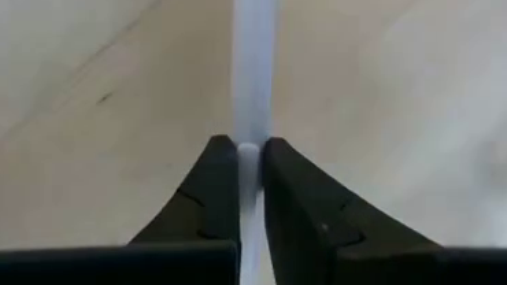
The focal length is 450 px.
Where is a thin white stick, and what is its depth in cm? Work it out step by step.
Location: (262, 37)
Edges: (233, 69), (271, 70)
Apparent size = √((271 − 233)² + (70 − 69)²) = 38 px
True size ≈ 1.1 cm
Distance from the camera = focal length × true size ÷ apparent size = 450 × 1.1 ÷ 38 = 13.0 cm
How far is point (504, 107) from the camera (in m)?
0.141
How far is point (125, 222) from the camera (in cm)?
14.0
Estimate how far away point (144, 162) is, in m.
0.136
